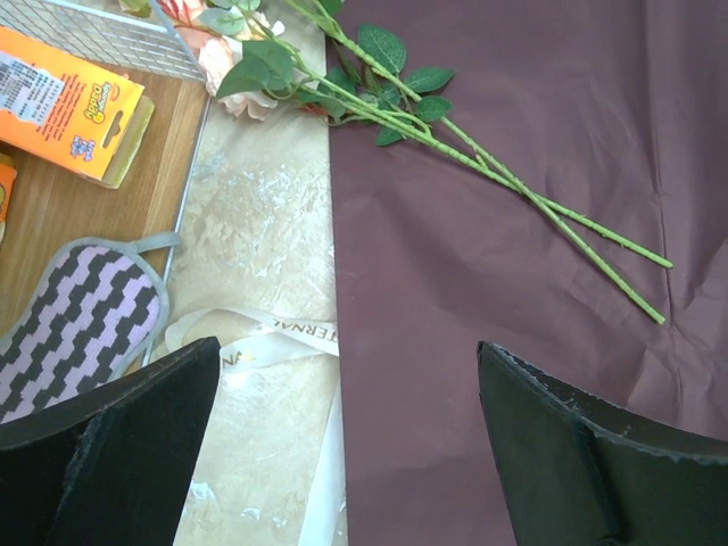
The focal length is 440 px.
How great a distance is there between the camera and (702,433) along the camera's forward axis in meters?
0.354

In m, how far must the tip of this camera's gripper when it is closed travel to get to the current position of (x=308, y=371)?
0.208

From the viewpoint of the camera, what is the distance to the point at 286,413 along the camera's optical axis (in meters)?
0.344

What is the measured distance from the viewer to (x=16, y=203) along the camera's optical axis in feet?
1.089

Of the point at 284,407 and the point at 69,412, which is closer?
the point at 69,412

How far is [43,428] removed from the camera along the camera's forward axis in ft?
0.248

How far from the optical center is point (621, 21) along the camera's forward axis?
14.62 inches

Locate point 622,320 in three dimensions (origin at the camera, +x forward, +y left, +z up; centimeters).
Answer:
(35.8, -20.5, -3.5)

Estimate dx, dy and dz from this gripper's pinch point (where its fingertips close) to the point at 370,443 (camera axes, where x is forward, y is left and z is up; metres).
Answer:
(0.175, -0.007, -0.097)

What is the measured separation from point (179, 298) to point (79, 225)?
0.091 meters

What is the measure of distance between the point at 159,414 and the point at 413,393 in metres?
0.260

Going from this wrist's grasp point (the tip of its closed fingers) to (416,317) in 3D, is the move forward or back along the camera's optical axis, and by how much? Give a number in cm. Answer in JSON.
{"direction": "forward", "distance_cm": 20.1}

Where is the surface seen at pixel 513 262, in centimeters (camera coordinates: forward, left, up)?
(35.7, -11.5, 1.2)

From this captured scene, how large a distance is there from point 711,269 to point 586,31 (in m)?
0.224

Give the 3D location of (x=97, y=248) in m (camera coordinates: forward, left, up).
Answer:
(0.315, 0.197, 0.020)

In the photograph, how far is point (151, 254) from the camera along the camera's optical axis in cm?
33.1

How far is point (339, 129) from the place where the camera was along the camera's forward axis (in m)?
0.358

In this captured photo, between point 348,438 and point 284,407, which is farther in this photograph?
point 284,407

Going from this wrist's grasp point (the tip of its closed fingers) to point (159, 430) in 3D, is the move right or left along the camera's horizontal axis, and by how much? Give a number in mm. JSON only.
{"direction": "left", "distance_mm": 42}

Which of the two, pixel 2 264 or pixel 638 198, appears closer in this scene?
pixel 2 264

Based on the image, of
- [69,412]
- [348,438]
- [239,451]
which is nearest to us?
[69,412]

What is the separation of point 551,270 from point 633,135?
0.134m

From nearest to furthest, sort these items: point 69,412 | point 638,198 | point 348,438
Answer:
point 69,412 < point 348,438 < point 638,198

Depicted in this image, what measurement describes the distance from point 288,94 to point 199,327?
0.191 m

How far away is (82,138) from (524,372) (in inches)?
12.30

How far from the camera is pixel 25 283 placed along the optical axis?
1.076 feet

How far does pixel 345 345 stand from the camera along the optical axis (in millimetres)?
331
